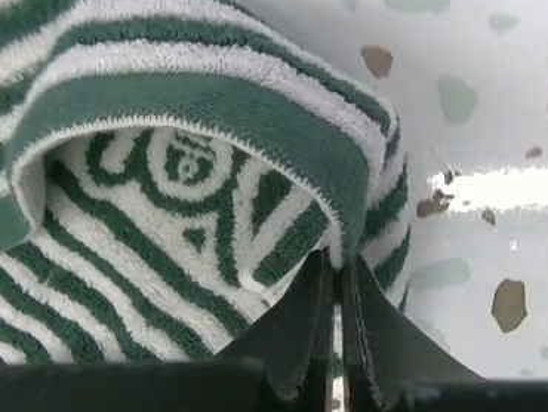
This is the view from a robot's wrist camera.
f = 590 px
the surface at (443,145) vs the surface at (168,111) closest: The surface at (168,111)
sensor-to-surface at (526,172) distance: 18.4 cm
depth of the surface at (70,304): 20.8 cm
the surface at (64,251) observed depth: 20.2 cm
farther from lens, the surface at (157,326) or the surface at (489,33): The surface at (157,326)
